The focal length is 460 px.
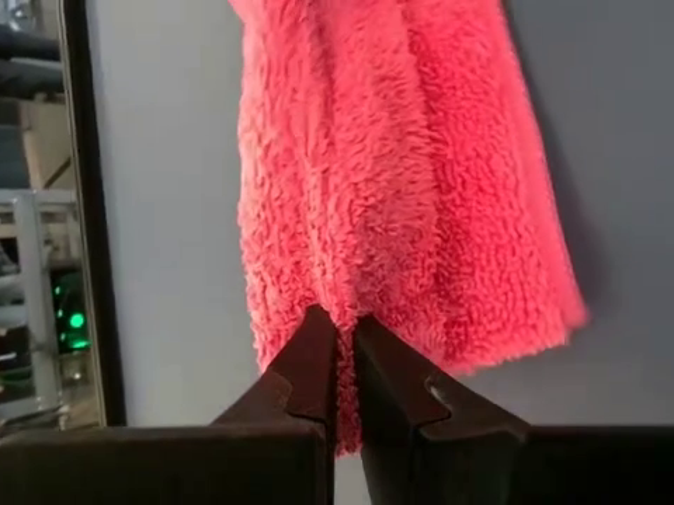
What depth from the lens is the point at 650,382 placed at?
0.102m

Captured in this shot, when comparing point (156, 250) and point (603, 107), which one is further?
point (156, 250)

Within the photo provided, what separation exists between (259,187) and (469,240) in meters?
0.054

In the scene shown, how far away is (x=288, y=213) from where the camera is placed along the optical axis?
0.359 feet

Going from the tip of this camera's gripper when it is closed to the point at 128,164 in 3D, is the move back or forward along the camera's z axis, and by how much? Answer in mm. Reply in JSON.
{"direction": "forward", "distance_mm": 185}

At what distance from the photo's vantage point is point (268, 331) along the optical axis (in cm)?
10.7

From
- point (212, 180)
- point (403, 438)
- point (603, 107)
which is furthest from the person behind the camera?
point (212, 180)

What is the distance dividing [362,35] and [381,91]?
16mm

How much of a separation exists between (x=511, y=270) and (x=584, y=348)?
0.080 ft

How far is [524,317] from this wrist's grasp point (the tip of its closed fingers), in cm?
4.5

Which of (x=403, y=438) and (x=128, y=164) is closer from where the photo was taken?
(x=403, y=438)

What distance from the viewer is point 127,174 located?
29.9 centimetres

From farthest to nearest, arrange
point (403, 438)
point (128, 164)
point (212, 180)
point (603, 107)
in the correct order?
point (128, 164), point (212, 180), point (603, 107), point (403, 438)

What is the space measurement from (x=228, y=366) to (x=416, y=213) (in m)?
0.159

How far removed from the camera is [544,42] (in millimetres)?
107

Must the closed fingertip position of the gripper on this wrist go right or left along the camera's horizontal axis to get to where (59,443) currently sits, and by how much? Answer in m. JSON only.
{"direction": "left", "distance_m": 0.022}

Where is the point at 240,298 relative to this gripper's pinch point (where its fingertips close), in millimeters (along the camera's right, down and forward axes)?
(-47, 2, 105)

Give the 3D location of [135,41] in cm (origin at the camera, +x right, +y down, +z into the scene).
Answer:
(-11.9, -12.5, 25.9)

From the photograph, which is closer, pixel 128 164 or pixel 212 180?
pixel 212 180

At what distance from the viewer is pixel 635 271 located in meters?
0.101

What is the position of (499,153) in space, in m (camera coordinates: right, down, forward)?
(0.039, -0.024, 0.114)

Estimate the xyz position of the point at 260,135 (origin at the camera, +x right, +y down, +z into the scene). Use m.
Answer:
(-0.019, -0.029, 0.112)

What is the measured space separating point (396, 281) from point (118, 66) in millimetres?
267

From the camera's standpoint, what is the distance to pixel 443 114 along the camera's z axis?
118 mm

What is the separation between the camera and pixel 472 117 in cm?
11.7

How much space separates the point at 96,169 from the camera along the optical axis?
345 mm
